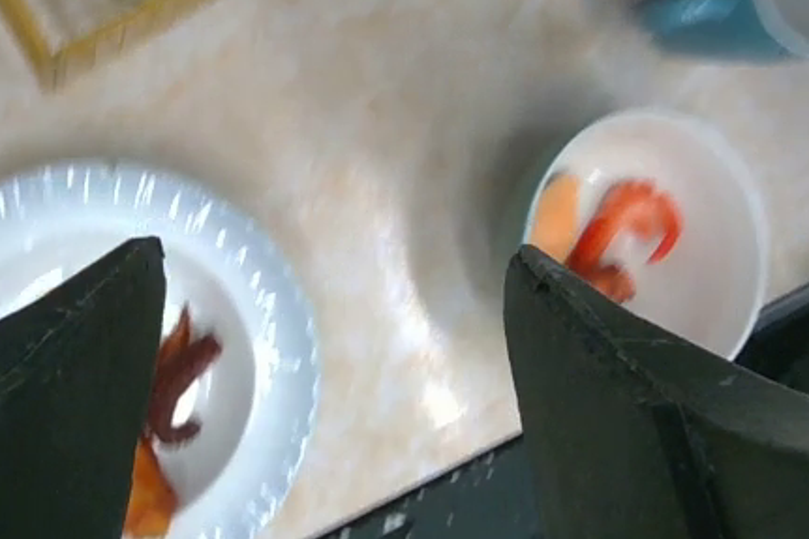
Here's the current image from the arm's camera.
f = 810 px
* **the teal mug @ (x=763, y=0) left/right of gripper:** right
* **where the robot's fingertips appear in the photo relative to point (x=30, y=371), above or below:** above
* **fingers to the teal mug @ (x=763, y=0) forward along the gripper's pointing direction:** 0.250 m
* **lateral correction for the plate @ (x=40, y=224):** left
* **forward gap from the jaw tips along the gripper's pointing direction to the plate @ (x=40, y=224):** 0.134 m
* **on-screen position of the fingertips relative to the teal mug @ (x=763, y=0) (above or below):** below
